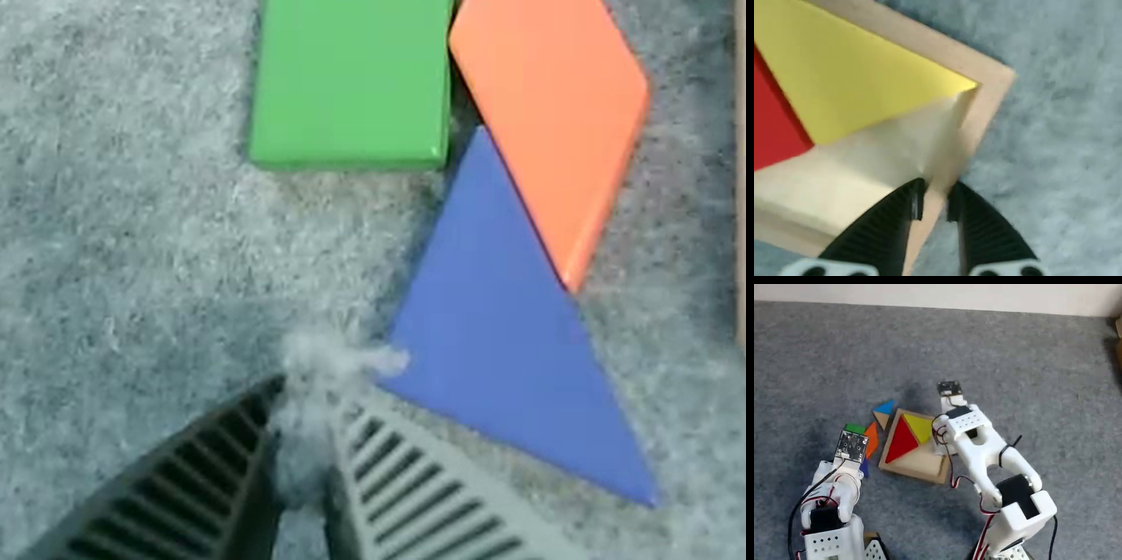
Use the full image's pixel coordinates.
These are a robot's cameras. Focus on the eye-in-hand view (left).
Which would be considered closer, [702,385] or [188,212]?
[702,385]

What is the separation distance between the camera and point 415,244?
158 millimetres

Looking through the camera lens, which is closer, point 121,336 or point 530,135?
point 530,135

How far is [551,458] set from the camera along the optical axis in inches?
5.37

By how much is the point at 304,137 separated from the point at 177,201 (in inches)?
1.30

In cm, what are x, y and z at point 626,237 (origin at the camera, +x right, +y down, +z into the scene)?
(4.1, -0.7, 14.7)

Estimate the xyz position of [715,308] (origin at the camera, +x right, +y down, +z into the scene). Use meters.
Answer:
(0.053, 0.004, 0.141)

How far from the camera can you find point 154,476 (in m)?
0.103

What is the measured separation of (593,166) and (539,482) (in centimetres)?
5.1

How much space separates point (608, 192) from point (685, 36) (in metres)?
0.032

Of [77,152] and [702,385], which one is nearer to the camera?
[702,385]

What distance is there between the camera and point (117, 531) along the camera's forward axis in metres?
0.095

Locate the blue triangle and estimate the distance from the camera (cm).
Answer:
(502, 338), 14.1 cm

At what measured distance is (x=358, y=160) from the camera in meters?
0.156

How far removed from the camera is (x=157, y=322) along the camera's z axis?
0.171 meters

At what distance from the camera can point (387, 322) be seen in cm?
15.7

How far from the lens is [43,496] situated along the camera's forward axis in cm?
17.1

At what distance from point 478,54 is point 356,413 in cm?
6.8
